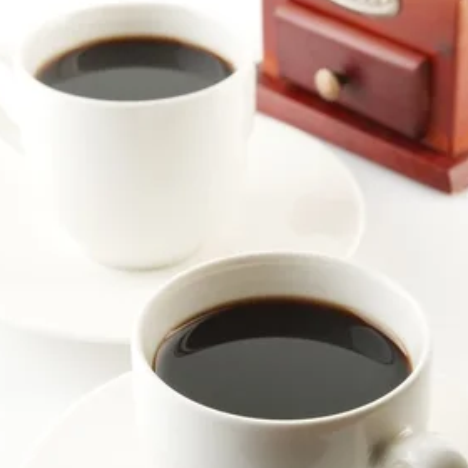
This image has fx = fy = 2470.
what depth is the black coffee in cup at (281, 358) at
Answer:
64.8 centimetres
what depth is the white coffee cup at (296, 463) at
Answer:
61.1 centimetres
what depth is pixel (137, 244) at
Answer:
78.3 centimetres
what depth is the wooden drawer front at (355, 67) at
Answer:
87.7 centimetres
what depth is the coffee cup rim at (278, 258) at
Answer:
66.4 centimetres
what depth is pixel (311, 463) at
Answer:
61.2 centimetres
